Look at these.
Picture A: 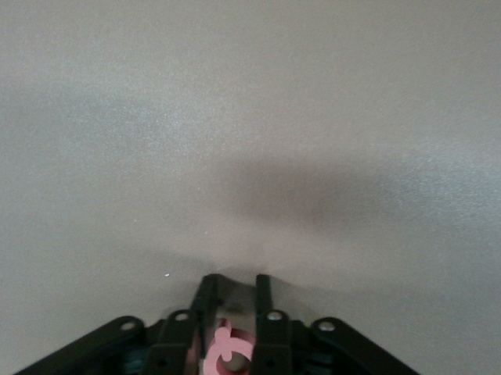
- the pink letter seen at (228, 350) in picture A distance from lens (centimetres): 15.4
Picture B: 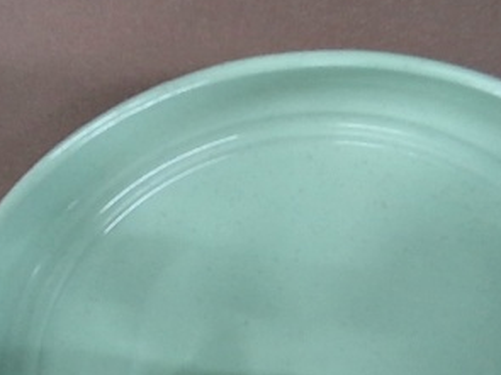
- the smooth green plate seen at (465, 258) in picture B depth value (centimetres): 16.7
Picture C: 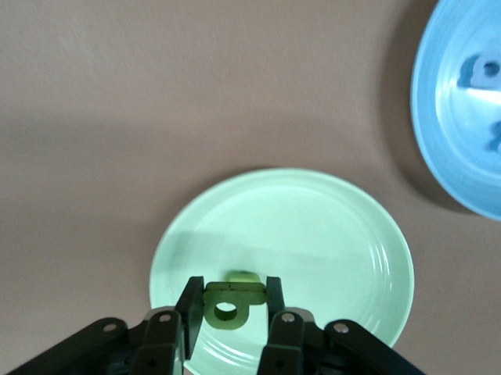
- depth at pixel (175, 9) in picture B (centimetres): 16.3
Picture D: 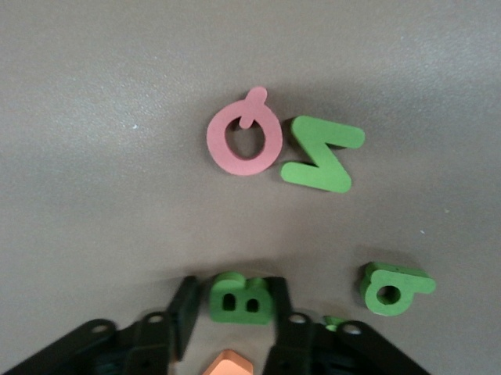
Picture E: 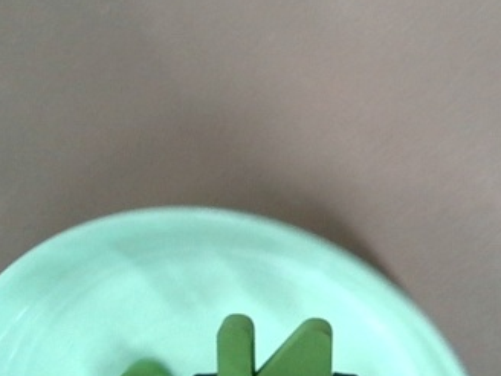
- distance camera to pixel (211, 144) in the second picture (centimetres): 16.1
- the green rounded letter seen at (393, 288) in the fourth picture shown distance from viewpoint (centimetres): 15.2
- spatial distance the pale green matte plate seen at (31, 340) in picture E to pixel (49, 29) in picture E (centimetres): 11.2
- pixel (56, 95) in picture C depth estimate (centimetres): 21.7
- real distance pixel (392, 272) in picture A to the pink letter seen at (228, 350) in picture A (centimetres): 9.3
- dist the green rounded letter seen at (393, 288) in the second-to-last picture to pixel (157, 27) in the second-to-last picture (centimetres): 16.5
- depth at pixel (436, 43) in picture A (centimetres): 14.0
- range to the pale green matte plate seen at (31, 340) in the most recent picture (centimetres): 22.5
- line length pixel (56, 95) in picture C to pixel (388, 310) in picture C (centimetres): 30.1
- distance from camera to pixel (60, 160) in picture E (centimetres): 22.1
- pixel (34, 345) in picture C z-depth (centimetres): 27.0
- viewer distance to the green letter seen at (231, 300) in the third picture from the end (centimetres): 15.5
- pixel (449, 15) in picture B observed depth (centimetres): 16.0
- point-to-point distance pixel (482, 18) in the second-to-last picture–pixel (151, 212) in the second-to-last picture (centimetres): 16.9
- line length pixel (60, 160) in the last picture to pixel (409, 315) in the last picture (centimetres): 13.4
